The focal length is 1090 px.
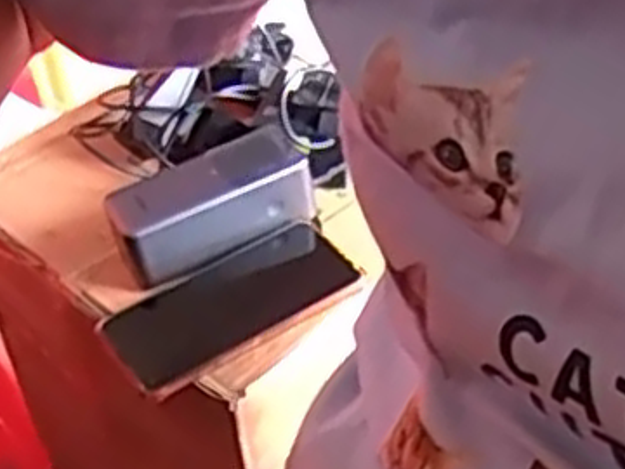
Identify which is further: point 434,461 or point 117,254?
point 117,254

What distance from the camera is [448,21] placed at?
23.9 centimetres

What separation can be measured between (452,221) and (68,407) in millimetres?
631

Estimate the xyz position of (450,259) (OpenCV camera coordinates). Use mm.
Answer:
(32, 6, 259)

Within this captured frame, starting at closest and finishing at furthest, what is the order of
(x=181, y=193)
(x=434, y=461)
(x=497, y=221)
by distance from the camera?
1. (x=497, y=221)
2. (x=434, y=461)
3. (x=181, y=193)

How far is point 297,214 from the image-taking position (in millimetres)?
723

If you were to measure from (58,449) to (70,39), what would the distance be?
635mm

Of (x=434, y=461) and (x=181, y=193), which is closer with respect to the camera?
(x=434, y=461)

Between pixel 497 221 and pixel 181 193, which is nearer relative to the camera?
pixel 497 221

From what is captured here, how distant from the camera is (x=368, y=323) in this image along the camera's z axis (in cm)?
41.2

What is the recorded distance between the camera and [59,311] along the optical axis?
0.729 metres

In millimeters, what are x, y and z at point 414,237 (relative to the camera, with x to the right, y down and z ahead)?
(25, 1, 271)

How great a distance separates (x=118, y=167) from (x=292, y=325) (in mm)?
219

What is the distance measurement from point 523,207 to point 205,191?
478mm

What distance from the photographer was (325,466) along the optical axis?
0.368 m

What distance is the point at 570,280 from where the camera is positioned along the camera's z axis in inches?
9.06

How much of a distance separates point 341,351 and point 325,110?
0.583 ft

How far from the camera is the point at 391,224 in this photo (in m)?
0.281

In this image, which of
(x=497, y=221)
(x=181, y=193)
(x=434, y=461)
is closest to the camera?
(x=497, y=221)

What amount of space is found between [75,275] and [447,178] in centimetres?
51.4

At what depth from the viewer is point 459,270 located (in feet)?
0.845

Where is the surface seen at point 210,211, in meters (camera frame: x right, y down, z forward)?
(-0.064, -0.014, 0.687)

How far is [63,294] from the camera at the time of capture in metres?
0.720
